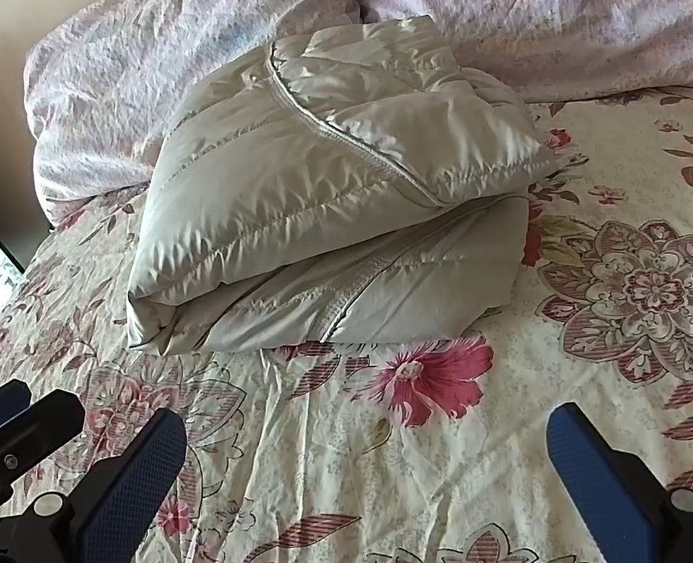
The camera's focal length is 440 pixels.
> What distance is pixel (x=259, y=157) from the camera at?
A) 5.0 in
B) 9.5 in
B
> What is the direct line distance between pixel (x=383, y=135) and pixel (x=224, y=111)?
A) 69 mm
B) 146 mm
B
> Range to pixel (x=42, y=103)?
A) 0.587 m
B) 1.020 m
A
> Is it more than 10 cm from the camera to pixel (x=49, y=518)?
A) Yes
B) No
B
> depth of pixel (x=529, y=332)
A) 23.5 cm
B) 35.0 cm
A
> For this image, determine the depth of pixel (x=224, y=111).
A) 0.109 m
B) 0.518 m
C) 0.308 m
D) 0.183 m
C
